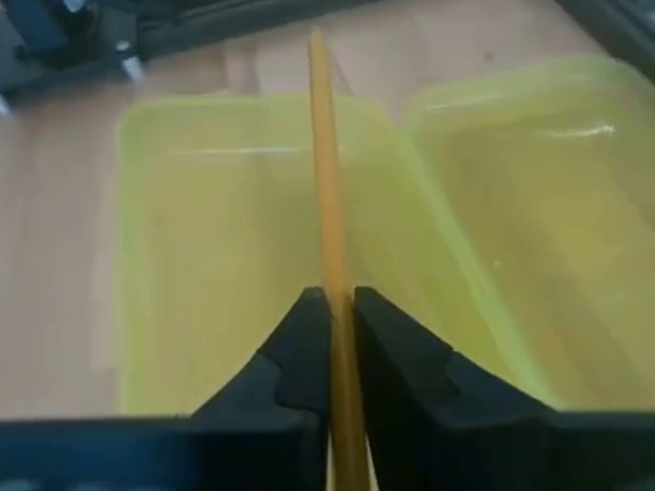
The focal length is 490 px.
1. which of point column 292, row 136 and point column 289, row 265 does the camera see from farther away
(A) point column 289, row 265
(B) point column 292, row 136
B
2. Determine the distance from point column 292, row 136 to point column 274, row 440.
(A) 3.9 cm
(B) 7.4 cm
(C) 27.0 cm
(D) 14.1 cm
C
3. I'd like to know the distance between point column 395, row 438 and point column 189, row 274.
(A) 33.9 cm
(B) 19.8 cm
(C) 58.2 cm
(D) 11.5 cm
B
4. I need to know: is point column 221, row 219 over 48 cm from the camera?
(A) No
(B) Yes
A
5. quick q: point column 395, row 438 farther from cam than point column 189, row 274?
(A) Yes
(B) No
B
